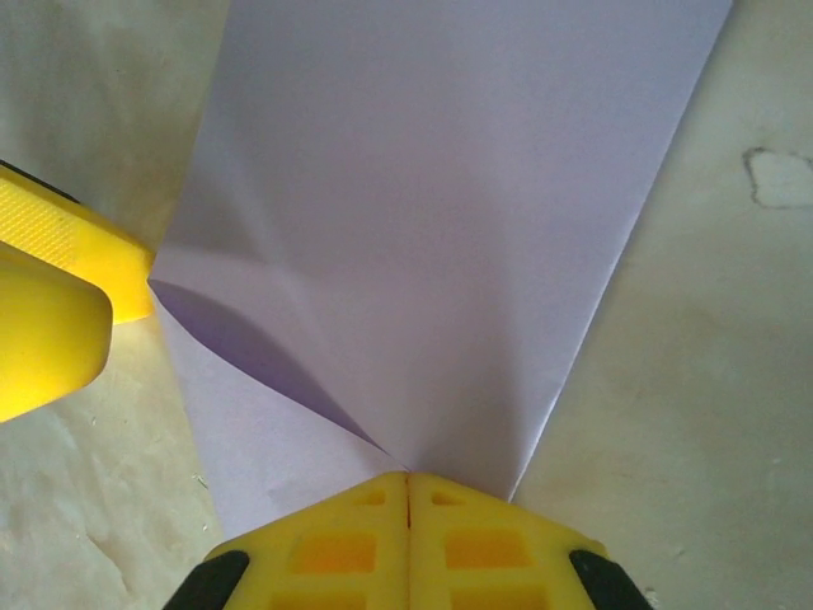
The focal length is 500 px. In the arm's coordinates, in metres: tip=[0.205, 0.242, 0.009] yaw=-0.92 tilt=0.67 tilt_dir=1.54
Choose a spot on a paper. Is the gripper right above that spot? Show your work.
Paper: at (419, 183)
Spot straight below the gripper: (414, 496)
Gap right in the picture ≈ 0.001 m
Gap up in the picture ≈ 0.059 m
Picture right, in the arm's axes = (cos(yaw), sin(yaw)) = (cos(-0.92), sin(-0.92)) = (0.606, -0.796)
Picture up, in the arm's axes = (-sin(yaw), cos(yaw)) = (0.796, 0.606)
Move = gap right × picture right + gap up × picture up = 0.001 × (0.606, -0.796) + 0.059 × (0.796, 0.606) = (0.048, 0.035) m
Goal = tip + move = (0.205, 0.242) + (0.048, 0.035) = (0.253, 0.277) m
Distance to move = √(0.048² + 0.035²) = 0.059 m
Lined up (within 0.02 m)? 0.059 ≥ 0.02, so no
